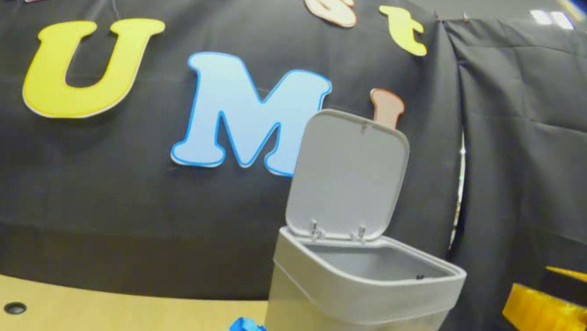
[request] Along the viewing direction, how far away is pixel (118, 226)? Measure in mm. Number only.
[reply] 574
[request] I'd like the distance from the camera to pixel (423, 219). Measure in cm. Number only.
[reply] 105.2
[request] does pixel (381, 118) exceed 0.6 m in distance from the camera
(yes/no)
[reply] Yes
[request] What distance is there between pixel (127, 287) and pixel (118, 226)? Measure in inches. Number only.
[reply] 7.8
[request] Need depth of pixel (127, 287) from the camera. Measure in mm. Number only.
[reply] 581
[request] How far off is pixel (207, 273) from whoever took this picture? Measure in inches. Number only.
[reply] 27.0
